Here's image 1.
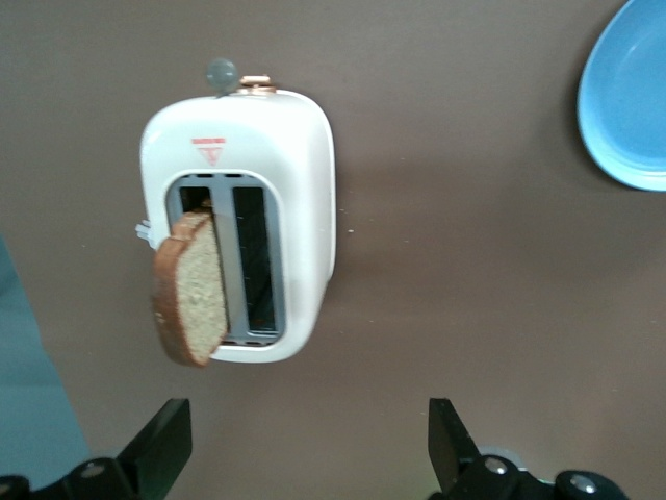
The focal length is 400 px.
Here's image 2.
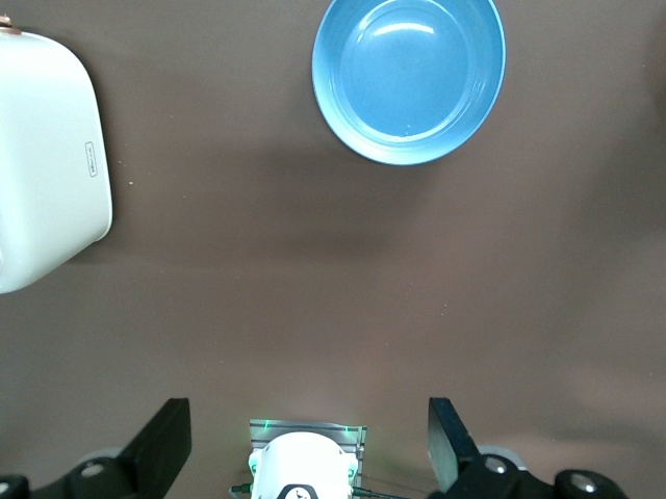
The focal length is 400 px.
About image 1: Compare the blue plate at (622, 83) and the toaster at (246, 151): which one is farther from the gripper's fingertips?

blue plate

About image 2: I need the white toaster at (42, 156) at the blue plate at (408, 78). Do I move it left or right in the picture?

right

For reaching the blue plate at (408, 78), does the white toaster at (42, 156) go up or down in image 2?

up

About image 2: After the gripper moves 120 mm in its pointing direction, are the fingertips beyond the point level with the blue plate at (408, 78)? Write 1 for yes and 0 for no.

0

